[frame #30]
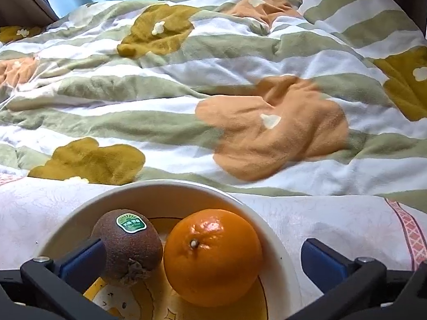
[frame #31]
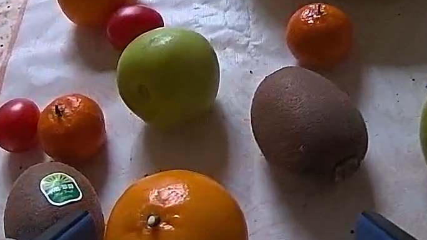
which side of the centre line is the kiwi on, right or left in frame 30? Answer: left
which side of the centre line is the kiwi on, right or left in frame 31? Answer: right
